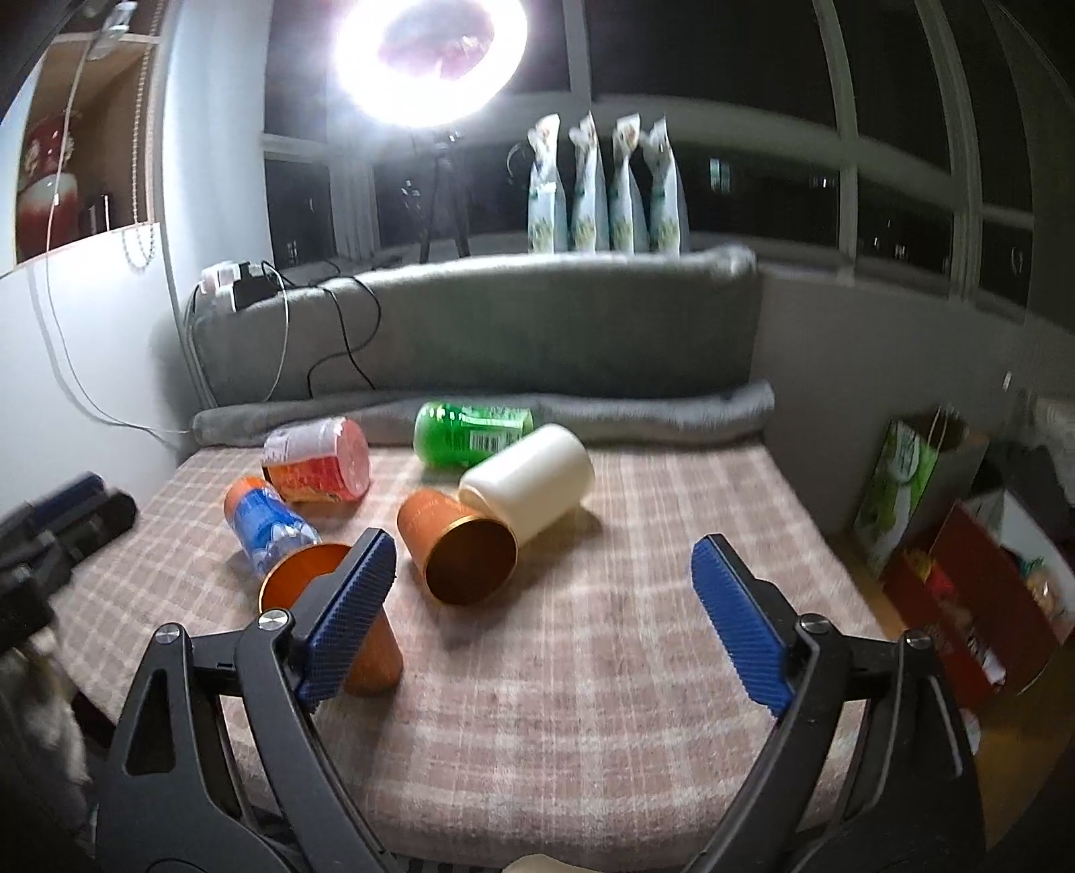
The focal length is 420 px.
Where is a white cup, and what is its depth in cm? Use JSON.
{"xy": [543, 474], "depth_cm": 32.0}
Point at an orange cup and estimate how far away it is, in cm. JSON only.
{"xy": [375, 671], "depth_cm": 20.1}
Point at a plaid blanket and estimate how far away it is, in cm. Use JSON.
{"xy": [576, 716], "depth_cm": 19.7}
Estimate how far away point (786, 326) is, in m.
0.441
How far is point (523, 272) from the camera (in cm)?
44.8
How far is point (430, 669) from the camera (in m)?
0.229
